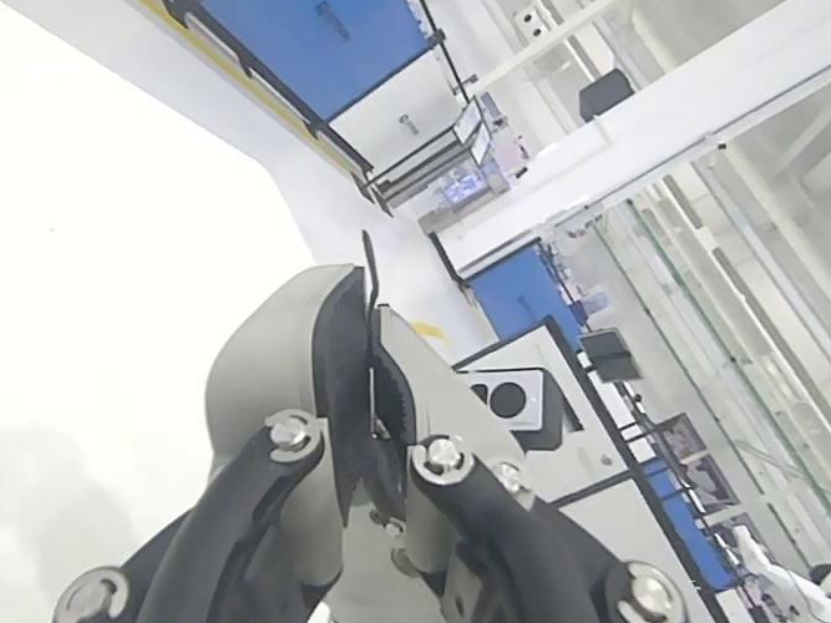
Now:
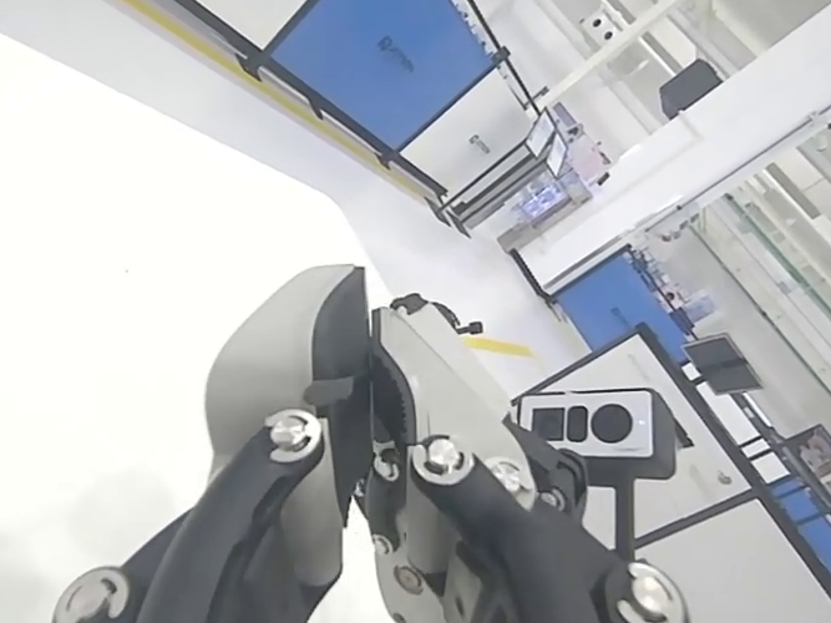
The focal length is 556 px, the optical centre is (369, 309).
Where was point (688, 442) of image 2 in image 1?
[578, 426]
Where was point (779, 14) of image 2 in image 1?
[688, 35]
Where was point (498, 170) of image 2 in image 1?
[425, 152]
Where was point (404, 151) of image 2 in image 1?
[333, 122]
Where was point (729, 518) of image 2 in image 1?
[608, 495]
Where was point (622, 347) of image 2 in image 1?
[529, 336]
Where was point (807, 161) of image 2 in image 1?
[698, 176]
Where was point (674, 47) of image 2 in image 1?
[595, 53]
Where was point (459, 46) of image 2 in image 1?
[396, 22]
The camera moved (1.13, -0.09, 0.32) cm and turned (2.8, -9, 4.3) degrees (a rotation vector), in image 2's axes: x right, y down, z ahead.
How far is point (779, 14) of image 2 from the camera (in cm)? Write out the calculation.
Same point in image 1: (688, 35)
Lens distortion: small
Corrected for the turn = (688, 35) rotated by (-2.8, 9, -4.3) degrees = (783, 13)
Disparity in x = 783 - 779 = 4 px, too small to triangulate
Depth by eye ≈ 394.7 cm
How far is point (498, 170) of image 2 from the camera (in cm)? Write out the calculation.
Same point in image 1: (425, 152)
Lens distortion: small
Corrected for the turn = (425, 152) rotated by (-2.8, 9, -4.3) degrees = (503, 170)
Disparity in x = 503 - 498 = 5 px, too small to triangulate
Depth by eye ≈ 390.7 cm
